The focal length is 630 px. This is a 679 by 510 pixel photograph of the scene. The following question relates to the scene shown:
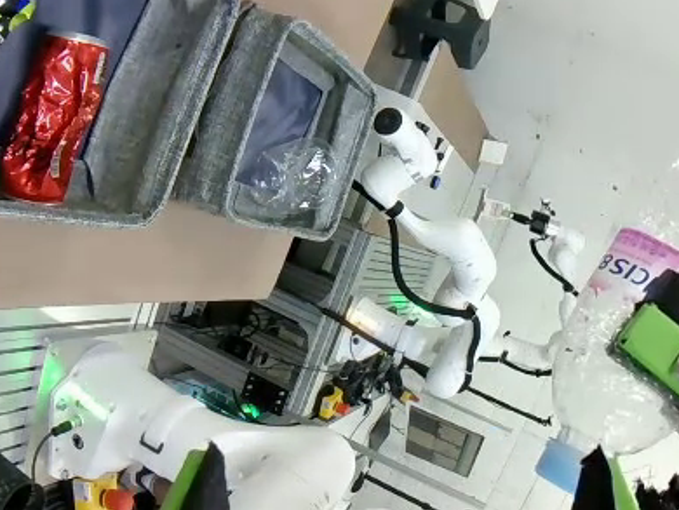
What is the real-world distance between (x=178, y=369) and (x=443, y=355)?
1.300 meters

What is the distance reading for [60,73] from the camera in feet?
1.358

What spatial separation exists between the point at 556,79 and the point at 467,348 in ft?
7.645

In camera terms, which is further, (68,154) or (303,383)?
(303,383)

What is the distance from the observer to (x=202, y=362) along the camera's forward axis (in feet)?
6.675

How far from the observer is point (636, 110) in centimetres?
324.2

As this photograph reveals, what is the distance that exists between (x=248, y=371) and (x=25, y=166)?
1626 mm

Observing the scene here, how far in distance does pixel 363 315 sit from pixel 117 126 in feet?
4.890

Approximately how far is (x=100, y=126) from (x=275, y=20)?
0.207 metres

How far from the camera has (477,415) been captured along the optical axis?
3.374 meters

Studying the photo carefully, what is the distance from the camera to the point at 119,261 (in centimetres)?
62.4

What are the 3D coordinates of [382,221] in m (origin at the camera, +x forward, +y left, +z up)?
(2.035, -0.137, 0.108)

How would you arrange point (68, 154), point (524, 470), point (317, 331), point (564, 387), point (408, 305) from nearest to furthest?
point (564, 387), point (68, 154), point (317, 331), point (408, 305), point (524, 470)

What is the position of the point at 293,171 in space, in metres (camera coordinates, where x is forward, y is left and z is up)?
(0.852, 0.063, 0.114)

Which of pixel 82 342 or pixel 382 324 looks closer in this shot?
pixel 82 342

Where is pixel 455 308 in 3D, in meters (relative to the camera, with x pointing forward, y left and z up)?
(1.592, -0.295, -0.136)

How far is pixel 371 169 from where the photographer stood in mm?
1442

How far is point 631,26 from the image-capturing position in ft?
9.250

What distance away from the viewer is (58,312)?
0.762m

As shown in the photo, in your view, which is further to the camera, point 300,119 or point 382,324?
point 382,324

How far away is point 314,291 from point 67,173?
5.407 feet

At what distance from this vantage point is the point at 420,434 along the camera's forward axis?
2.762 m

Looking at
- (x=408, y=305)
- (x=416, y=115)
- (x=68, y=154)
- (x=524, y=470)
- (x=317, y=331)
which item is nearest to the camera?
(x=68, y=154)
